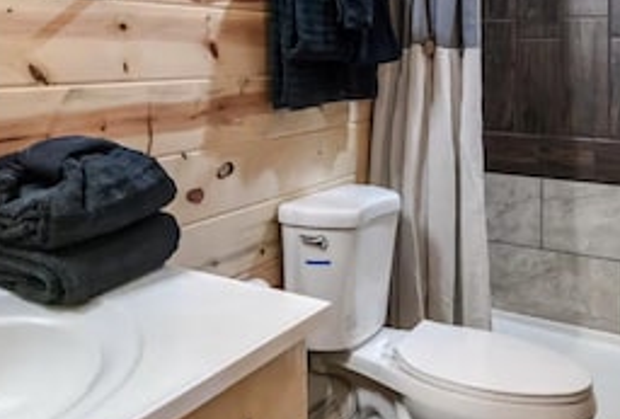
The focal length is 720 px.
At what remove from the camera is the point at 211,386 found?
35.1 inches

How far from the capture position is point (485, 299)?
7.23 feet

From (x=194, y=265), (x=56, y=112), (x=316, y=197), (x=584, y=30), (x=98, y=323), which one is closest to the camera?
(x=98, y=323)

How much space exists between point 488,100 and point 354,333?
145 cm

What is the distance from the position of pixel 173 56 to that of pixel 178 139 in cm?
17

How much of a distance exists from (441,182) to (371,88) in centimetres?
35

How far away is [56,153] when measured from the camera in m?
1.09

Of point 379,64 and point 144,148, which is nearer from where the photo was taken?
point 144,148

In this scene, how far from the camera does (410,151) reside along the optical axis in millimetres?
2167

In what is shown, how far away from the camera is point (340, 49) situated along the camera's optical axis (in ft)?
6.04

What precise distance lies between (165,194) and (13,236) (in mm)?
255

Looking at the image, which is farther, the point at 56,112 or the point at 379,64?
the point at 379,64

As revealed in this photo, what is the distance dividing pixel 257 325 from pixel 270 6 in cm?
97

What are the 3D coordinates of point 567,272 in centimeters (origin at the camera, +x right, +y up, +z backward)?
(99, -22, -299)

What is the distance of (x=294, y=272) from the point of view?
1.85 meters

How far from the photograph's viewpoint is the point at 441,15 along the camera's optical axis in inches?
80.9

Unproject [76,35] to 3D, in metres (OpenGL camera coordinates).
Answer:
(-0.42, 0.32, -1.23)

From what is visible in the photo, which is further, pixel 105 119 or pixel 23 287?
pixel 105 119

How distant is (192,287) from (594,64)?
2149 millimetres

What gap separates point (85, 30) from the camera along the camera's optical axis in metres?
1.25

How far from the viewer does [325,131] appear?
2.03 metres

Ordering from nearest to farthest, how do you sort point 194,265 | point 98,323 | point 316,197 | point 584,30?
point 98,323, point 194,265, point 316,197, point 584,30

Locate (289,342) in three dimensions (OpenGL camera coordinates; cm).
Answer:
(-3, -18, -105)
